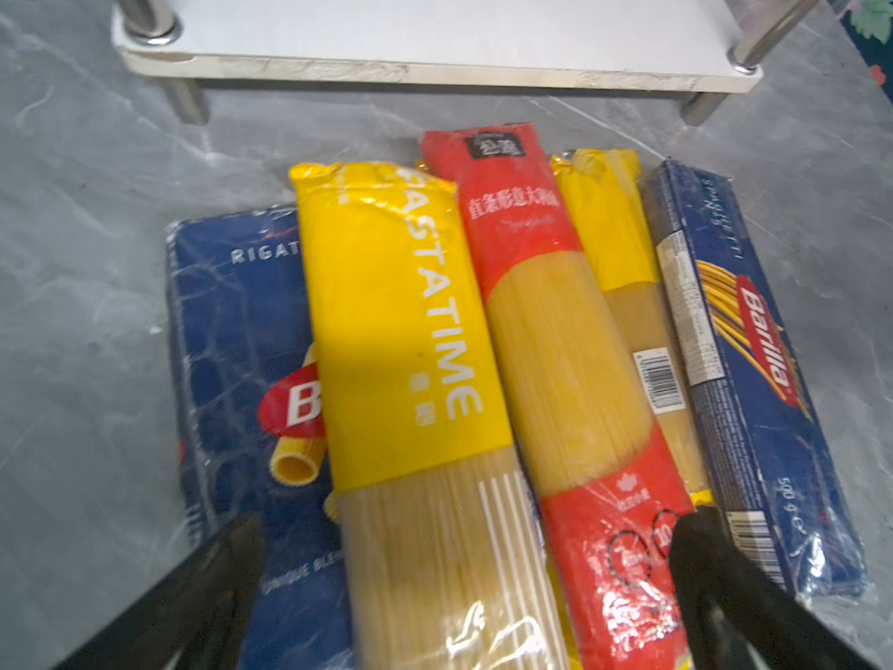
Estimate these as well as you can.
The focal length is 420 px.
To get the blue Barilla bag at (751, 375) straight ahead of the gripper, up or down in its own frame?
down
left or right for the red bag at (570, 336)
right
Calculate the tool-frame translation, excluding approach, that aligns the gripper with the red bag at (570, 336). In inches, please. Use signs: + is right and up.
[2.2, -1.2]
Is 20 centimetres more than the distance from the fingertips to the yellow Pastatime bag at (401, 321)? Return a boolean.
true
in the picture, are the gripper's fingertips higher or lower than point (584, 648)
higher
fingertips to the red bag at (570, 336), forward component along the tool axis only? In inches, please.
5.2
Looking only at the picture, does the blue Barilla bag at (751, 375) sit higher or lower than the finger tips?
higher
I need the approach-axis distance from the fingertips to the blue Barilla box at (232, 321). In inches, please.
4.6
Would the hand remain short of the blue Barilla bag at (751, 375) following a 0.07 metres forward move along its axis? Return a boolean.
true
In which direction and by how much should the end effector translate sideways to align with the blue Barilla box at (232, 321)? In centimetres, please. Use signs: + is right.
-11.3
